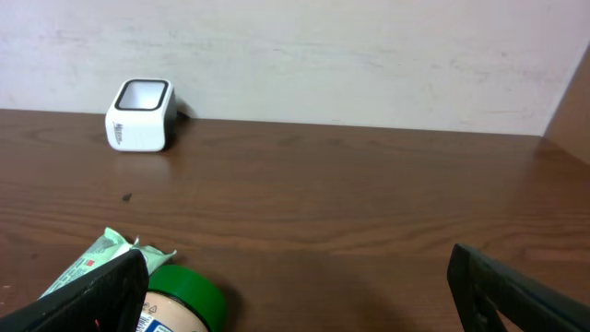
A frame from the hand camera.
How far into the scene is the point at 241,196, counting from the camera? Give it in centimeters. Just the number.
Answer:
39.5
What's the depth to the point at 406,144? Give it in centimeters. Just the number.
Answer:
55.5
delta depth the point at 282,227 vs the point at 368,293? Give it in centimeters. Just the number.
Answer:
6.9
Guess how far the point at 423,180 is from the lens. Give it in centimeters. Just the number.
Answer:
45.2
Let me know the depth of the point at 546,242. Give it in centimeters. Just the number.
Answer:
35.0
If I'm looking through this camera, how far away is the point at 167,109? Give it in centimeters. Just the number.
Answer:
47.4
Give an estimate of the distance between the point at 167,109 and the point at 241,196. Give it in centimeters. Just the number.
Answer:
20.1
